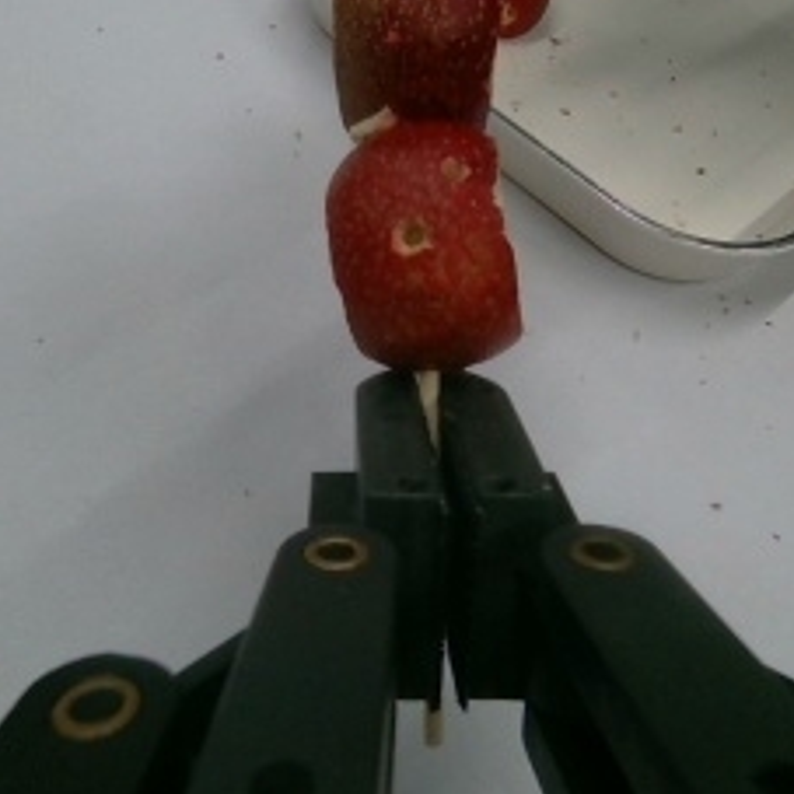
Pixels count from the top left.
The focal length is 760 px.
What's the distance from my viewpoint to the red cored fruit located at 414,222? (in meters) 0.085 meters.
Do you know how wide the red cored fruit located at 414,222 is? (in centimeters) 1.9 centimeters.
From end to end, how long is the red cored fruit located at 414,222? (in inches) 1.1 inches.
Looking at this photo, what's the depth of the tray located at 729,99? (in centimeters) 19.7 centimeters.
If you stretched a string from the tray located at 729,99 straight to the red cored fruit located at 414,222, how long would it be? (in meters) 0.155 meters.
